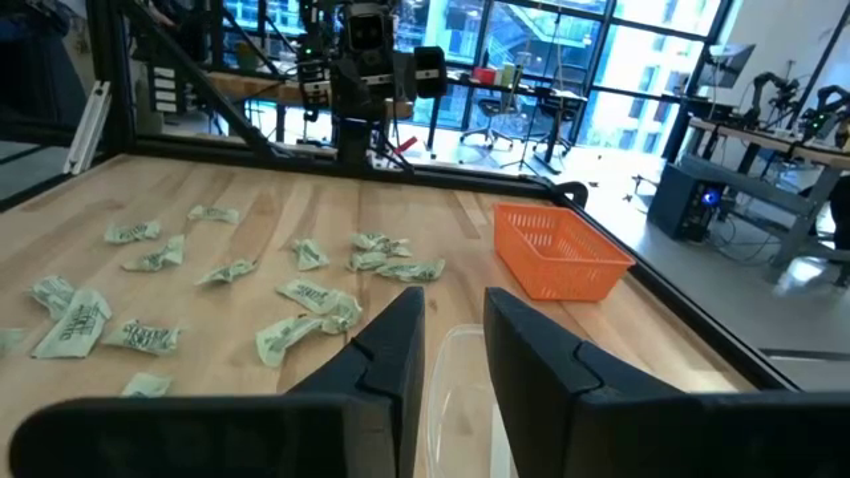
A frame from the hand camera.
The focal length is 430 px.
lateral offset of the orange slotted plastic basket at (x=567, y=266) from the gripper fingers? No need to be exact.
133 mm right
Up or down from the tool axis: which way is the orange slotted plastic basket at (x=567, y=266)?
down
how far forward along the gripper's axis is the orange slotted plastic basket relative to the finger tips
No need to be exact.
about 299 mm
